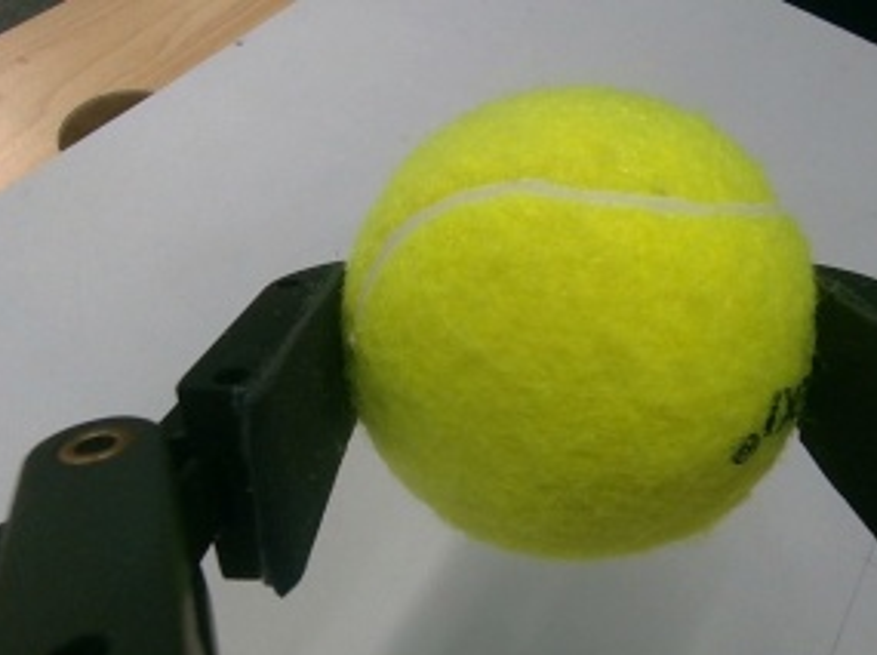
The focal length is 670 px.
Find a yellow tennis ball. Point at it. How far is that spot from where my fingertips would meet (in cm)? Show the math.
Where the fingertips would meet: at (558, 340), depth ≈ 10.8 cm
Yellow tennis ball: at (576, 315), depth ≈ 8.1 cm
Ahead = object depth - fingertip depth = 8.1 - 10.8 = -2.7 cm
Right of the fingertips ≈ 0.1 cm
Down from the fingertips ≈ -0.2 cm
Straight-line distance = √(ahead² + right² + down²) = √((-2.7)² + 0.1² + (-0.2)²) = 2.7 cm
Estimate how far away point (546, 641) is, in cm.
17.5
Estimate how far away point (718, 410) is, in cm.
8.6
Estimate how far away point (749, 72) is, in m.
0.307
